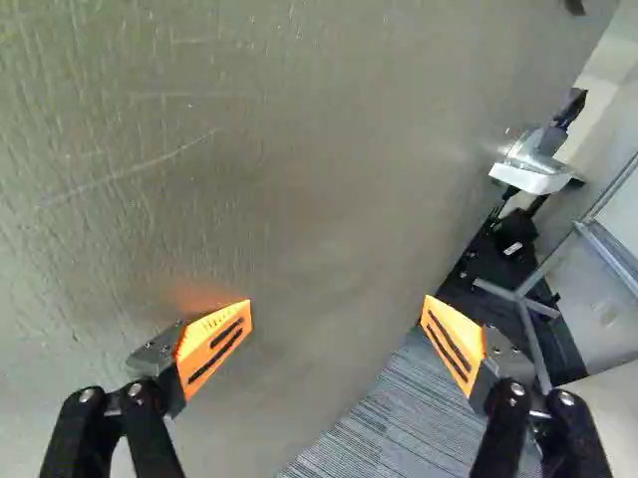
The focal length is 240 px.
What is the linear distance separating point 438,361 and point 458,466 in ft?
1.356

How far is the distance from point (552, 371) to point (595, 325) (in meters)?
0.348

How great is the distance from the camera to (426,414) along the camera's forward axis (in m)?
0.990

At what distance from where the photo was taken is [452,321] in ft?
0.477

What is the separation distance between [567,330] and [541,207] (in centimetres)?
144.2

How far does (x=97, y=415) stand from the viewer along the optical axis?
91 mm

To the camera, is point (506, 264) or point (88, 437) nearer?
point (88, 437)

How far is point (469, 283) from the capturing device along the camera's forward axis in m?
1.745

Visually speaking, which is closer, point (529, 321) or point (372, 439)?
point (372, 439)

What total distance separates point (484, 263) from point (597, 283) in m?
0.710

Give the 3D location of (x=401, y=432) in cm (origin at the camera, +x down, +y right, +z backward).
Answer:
(72.0, 28.5, -92.1)

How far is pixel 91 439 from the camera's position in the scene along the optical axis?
83mm

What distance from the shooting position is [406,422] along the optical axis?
95.2 cm

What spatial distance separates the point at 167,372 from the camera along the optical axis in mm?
108

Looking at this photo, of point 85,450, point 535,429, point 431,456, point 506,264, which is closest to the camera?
point 85,450

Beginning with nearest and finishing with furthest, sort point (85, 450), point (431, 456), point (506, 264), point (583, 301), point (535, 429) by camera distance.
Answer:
point (85, 450) → point (535, 429) → point (431, 456) → point (583, 301) → point (506, 264)

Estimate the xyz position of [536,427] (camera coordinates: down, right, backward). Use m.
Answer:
(0.080, 0.093, -0.103)

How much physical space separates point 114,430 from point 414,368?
126.3 cm

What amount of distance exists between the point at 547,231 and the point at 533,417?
270.6cm

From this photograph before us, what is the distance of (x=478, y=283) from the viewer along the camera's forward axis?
1668mm

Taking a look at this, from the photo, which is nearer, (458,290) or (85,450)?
(85,450)

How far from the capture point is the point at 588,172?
1851 millimetres

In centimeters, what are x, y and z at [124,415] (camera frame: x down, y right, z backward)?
(6.9, -8.4, -9.6)
